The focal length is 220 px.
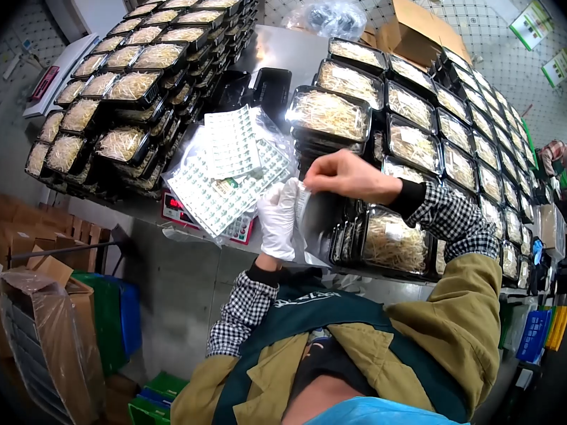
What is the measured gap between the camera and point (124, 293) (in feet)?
3.488

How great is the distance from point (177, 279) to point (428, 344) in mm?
1584

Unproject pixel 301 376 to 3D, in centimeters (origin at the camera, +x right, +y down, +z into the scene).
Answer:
(1.8, 17.1, 18.1)

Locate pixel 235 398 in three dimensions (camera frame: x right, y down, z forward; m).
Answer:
(-0.055, 0.208, 0.176)

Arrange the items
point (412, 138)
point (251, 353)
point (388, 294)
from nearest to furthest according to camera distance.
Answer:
point (251, 353)
point (412, 138)
point (388, 294)

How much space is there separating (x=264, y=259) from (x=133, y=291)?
1.358 meters

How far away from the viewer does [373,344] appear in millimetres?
189

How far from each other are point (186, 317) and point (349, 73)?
1801mm

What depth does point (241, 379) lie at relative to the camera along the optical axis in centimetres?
20.6

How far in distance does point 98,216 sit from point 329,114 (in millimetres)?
2229

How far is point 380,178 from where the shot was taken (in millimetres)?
271

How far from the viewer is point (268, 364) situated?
0.206 meters

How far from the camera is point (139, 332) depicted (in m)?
1.178

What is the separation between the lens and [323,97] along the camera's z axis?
44.2 cm

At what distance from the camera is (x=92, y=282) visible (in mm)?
788

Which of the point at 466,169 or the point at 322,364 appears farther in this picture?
the point at 466,169

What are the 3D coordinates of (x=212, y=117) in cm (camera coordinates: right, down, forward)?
(-21.1, -28.2, 58.3)

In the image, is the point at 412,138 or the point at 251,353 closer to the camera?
the point at 251,353

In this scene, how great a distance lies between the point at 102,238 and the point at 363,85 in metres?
1.896

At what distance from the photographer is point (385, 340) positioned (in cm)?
18.9

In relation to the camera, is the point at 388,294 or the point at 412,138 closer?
the point at 412,138

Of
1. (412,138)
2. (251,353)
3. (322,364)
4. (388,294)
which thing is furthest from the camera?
(388,294)

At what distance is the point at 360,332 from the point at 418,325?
0.257ft
